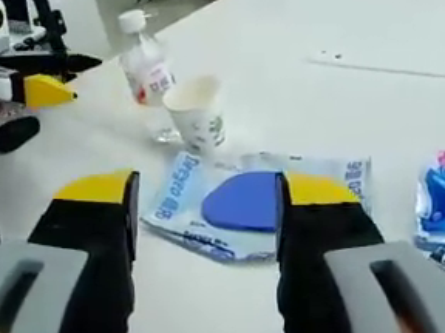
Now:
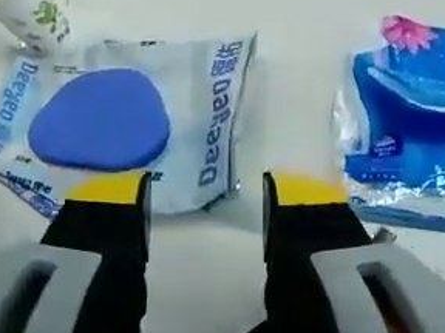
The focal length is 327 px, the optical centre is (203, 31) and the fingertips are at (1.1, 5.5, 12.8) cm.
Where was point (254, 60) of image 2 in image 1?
[370, 173]
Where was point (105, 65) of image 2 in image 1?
[260, 168]
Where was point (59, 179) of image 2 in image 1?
[234, 239]
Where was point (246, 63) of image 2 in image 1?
[366, 174]
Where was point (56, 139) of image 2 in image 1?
[226, 212]
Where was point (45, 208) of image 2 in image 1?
[223, 256]
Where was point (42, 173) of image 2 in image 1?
[218, 234]
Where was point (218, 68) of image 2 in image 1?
[349, 175]
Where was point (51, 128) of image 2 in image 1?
[221, 205]
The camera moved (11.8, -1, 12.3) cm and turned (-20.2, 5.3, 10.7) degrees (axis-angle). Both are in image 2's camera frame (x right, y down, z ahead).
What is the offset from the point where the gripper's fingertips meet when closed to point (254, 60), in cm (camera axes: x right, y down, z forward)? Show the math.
Match in image 1: (370, 173)
Lens distortion: too large to triangulate
Depth by eye ≈ 19.8 cm
Right of the camera = (x − centre x) × depth / focal length = (254 − 203) × 19.8 / 327 = 3.1 cm
Down from the camera = (y − centre y) × depth / focal length = (60 − 31) × 19.8 / 327 = 1.8 cm
Offset = (right, down, depth) − fingertips = (3.1, 1.8, 19.8) − (1.1, 5.5, 12.8) = (2.0, -3.7, 7.0) cm
Would closing now pinch that exact spot? no
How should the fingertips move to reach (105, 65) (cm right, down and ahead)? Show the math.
Match in image 1: (260, 168)
Lens distortion: too large to triangulate
Depth by eye ≈ 23.3 cm
Right of the camera ≈ -7.2 cm
Down from the camera ≈ 2.6 cm
Offset = (right, down, depth) − fingertips = (-7.2, 2.6, 23.3) − (1.1, 5.5, 12.8) = (-8.3, -2.9, 10.5) cm
Would closing now pinch that exact spot? no
